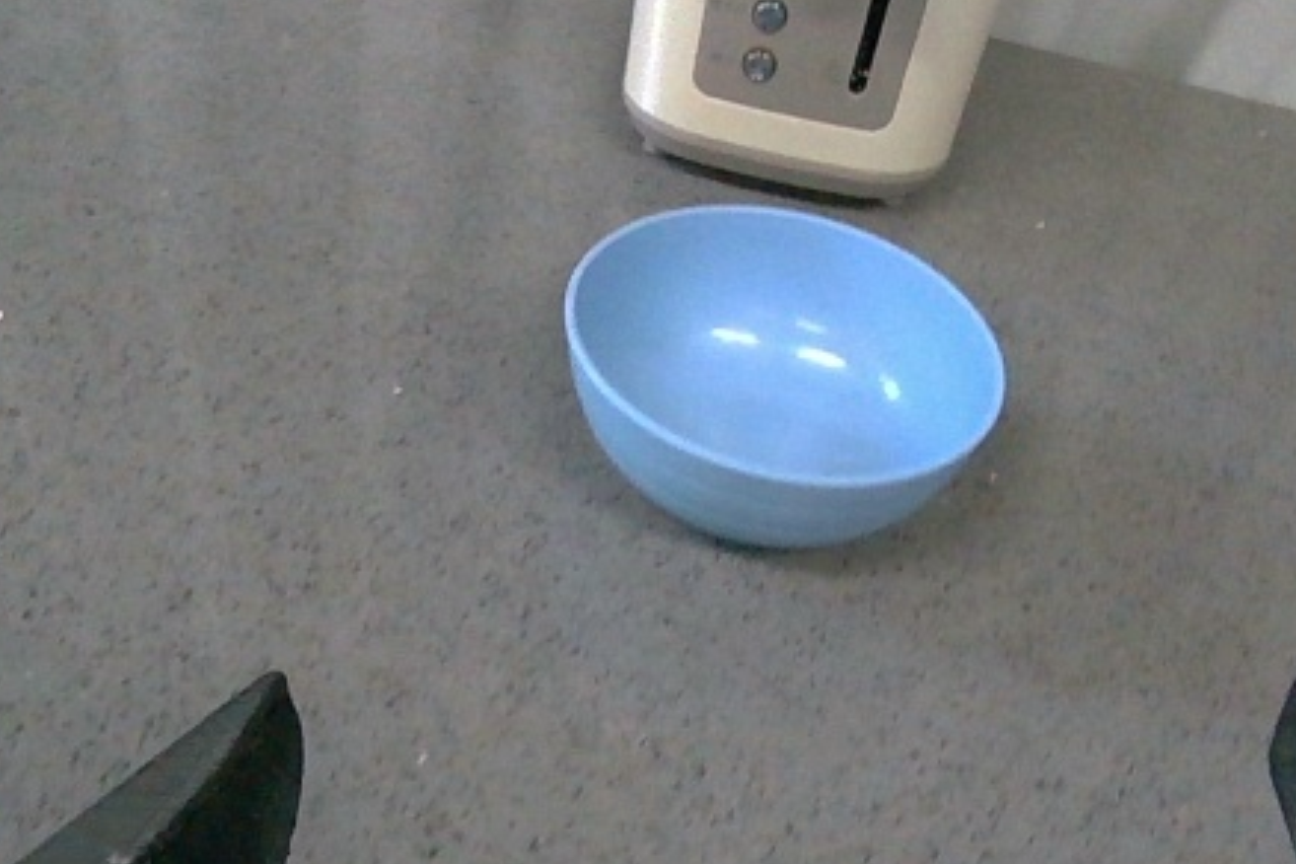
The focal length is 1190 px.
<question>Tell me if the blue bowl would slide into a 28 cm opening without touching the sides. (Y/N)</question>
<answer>Y</answer>
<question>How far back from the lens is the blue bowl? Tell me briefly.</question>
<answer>The depth of the blue bowl is 42.6 cm.</answer>
